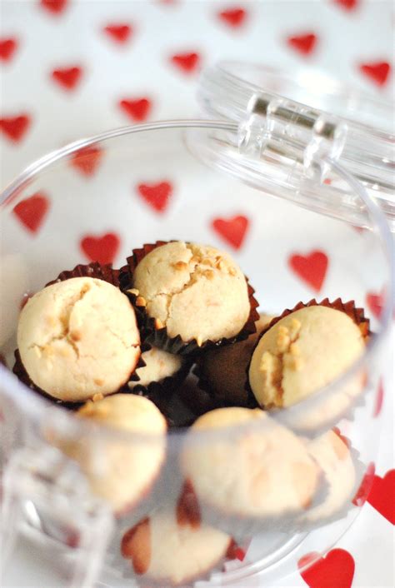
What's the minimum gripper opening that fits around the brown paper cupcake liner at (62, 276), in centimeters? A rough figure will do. 4 cm
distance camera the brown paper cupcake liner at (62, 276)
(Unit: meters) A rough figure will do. Its depth is about 0.31 m.
